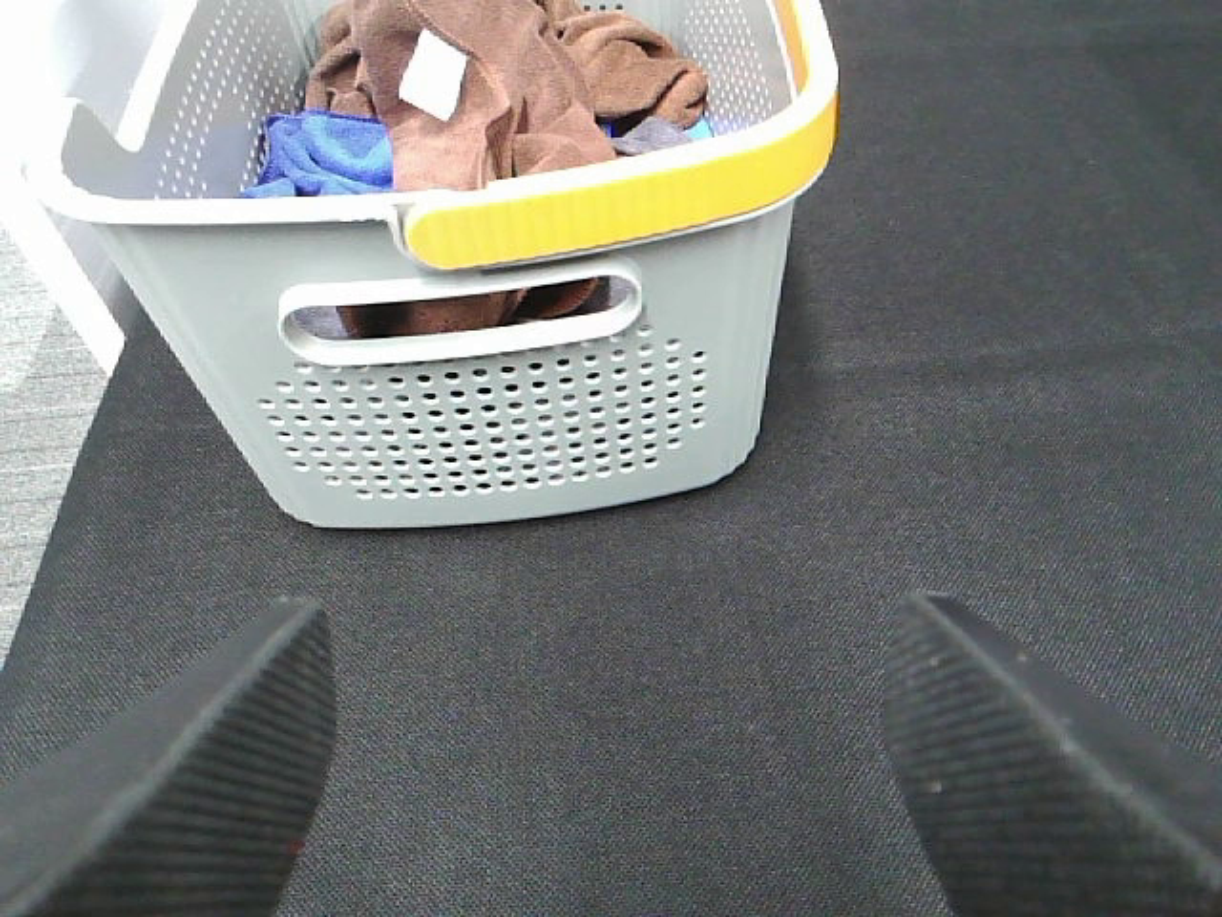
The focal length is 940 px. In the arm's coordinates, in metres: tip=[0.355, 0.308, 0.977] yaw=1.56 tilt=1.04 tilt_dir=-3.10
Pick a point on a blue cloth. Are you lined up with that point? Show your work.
Blue cloth: pixel (316, 151)
Going straight down, the gripper lands: below the image
Error right in the image: about -0.161 m
Error up in the image: about 0.357 m
Image right, in the arm's axes = (cos(yaw), sin(yaw)) = (cos(1.56), sin(1.56)) = (0.011, 1.000)
Image up, in the arm's axes = (-sin(yaw), cos(yaw)) = (-1.000, 0.011)
Move = error right * image right + error up * image up = -0.161 * (0.011, 1.000) + 0.357 * (-1.000, 0.011) = (-0.359, -0.157) m
New position = tip + move = (0.355, 0.308) + (-0.359, -0.157) = (-0.004, 0.151) m
Distance to move = sqrt((-0.359)^2 + (-0.157)^2) = 0.392 m
Lined up (within 0.02 m)? 0.392 >= 0.02, so no
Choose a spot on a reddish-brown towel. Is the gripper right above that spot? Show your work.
Reddish-brown towel: pixel (487, 86)
Going straight down, the gripper lands: below the image
Error right in the image: about -0.068 m
Error up in the image: about 0.361 m
Image right, in the arm's axes = (cos(yaw), sin(yaw)) = (cos(1.56), sin(1.56)) = (0.011, 1.000)
Image up, in the arm's axes = (-sin(yaw), cos(yaw)) = (-1.000, 0.011)
Move = error right * image right + error up * image up = -0.068 * (0.011, 1.000) + 0.361 * (-1.000, 0.011) = (-0.362, -0.064) m
New position = tip + move = (0.355, 0.308) + (-0.362, -0.064) = (-0.007, 0.244) m
Distance to move = sqrt((-0.362)^2 + (-0.064)^2) = 0.368 m
Lined up (within 0.02 m)? 0.368 >= 0.02, so no
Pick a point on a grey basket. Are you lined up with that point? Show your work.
Grey basket: pixel (518, 409)
Going straight down, the gripper lands: below the image
Error right in the image: about -0.045 m
Error up in the image: about 0.178 m
Image right, in the arm's axes = (cos(yaw), sin(yaw)) = (cos(1.56), sin(1.56)) = (0.011, 1.000)
Image up, in the arm's axes = (-sin(yaw), cos(yaw)) = (-1.000, 0.011)
Move = error right * image right + error up * image up = -0.045 * (0.011, 1.000) + 0.178 * (-1.000, 0.011) = (-0.178, -0.043) m
New position = tip + move = (0.355, 0.308) + (-0.178, -0.043) = (0.177, 0.265) m
Distance to move = sqrt((-0.178)^2 + (-0.043)^2) = 0.183 m
Lined up (within 0.02 m)? 0.183 >= 0.02, so no
